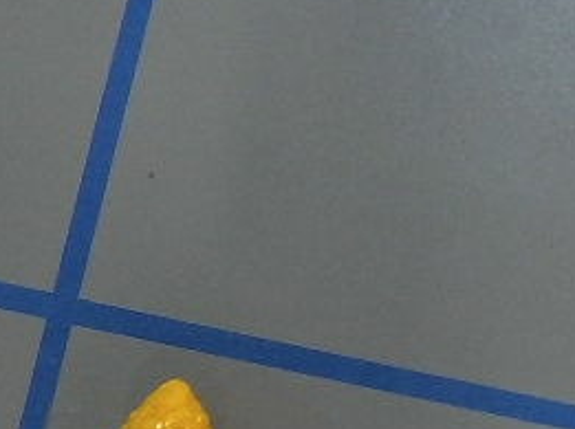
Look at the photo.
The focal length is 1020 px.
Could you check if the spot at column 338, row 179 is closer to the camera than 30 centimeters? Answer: No
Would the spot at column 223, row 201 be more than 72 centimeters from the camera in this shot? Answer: No
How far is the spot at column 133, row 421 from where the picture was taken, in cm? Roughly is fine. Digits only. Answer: 36
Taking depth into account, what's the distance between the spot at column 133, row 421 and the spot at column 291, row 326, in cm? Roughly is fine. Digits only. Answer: 7
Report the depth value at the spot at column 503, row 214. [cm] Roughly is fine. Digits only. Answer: 38
